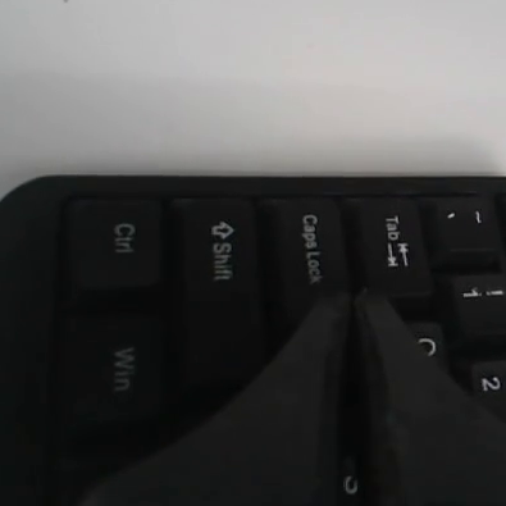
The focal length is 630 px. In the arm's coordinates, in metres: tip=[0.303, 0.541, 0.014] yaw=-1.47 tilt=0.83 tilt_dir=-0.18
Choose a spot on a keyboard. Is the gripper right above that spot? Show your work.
Keyboard: pixel (131, 301)
Going straight down, the gripper lands at: (316, 386)
Error right in the image: about -0.042 m
Error up in the image: about 0.011 m
Image right, in the arm's axes = (cos(yaw), sin(yaw)) = (cos(-1.47), sin(-1.47)) = (0.101, -0.995)
Image up, in the arm's axes = (-sin(yaw), cos(yaw)) = (0.995, 0.101)
Move = error right * image right + error up * image up = -0.042 * (0.101, -0.995) + 0.011 * (0.995, 0.101) = (0.007, 0.043) m
Goal = tip + move = (0.303, 0.541) + (0.007, 0.043) = (0.310, 0.584) m
Distance to move = sqrt(0.007^2 + 0.043^2) = 0.044 m
Lined up (within 0.02 m)? 0.044 >= 0.02, so no
